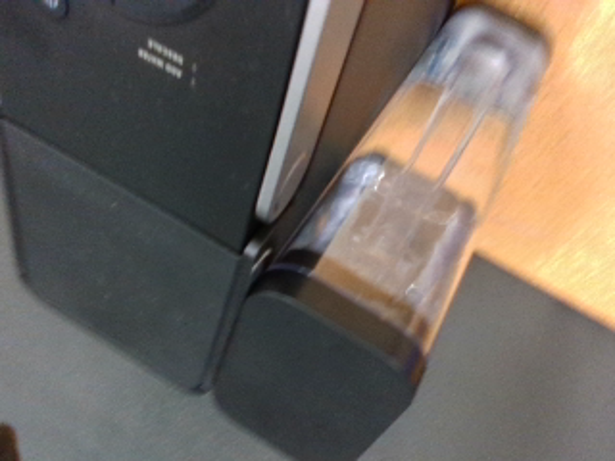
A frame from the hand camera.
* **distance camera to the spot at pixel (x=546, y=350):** 52.2cm.
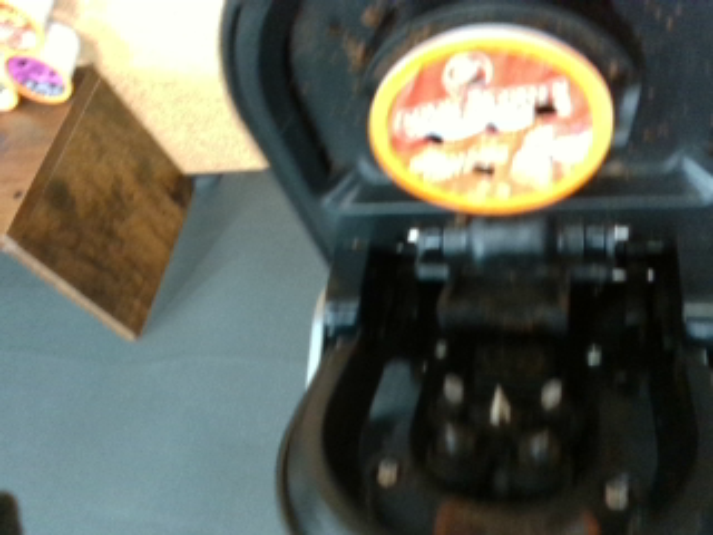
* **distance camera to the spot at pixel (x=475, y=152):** 15.0cm.
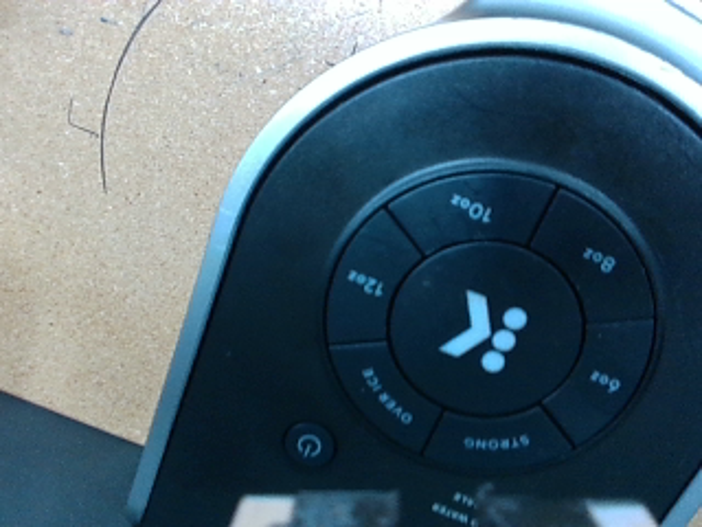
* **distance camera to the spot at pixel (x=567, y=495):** 14.9cm.
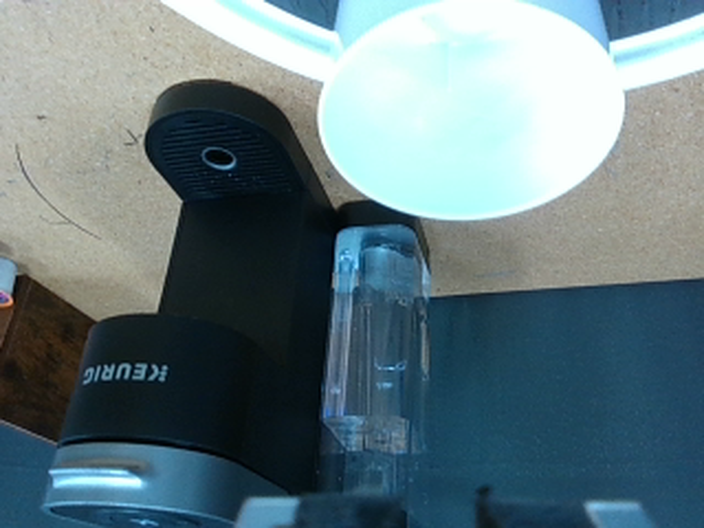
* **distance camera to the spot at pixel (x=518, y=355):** 75.0cm.
